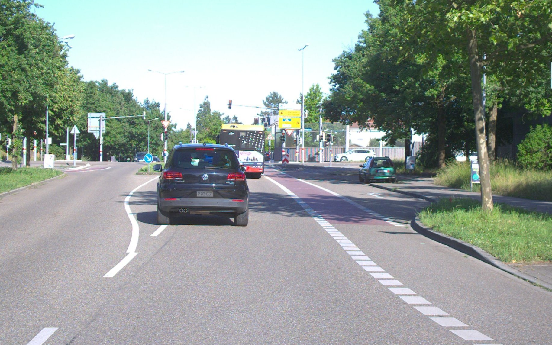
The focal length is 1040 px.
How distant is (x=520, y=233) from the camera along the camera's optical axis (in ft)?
59.6

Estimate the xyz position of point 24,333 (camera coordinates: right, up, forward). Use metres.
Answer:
(-2.12, -1.35, 8.70)

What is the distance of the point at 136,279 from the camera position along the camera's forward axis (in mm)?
12327

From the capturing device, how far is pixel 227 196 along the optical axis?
65.7 feet

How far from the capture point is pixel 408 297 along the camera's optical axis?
37.3 feet

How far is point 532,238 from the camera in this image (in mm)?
17329

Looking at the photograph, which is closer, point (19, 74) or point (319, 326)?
point (319, 326)

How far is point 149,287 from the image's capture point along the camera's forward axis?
1167 centimetres

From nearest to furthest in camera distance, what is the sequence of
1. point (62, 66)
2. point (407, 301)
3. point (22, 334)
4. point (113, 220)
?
point (22, 334), point (407, 301), point (113, 220), point (62, 66)

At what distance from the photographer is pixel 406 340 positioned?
8.76 meters

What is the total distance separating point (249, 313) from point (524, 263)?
19.0ft

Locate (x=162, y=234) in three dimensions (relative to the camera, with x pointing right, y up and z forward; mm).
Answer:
(-2062, -1114, 18829)

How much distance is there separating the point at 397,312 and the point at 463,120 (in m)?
58.4

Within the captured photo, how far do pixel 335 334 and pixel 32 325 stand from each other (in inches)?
105

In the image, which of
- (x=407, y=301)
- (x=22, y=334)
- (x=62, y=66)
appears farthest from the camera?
(x=62, y=66)

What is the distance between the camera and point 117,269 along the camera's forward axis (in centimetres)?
1330

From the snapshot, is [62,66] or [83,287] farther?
[62,66]

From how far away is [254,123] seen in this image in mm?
57896

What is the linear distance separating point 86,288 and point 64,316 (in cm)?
195

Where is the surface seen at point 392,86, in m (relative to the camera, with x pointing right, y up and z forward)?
(6.66, 4.90, 59.47)

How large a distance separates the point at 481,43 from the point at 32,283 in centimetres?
1202

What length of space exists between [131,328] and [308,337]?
1.55 m

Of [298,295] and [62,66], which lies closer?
[298,295]
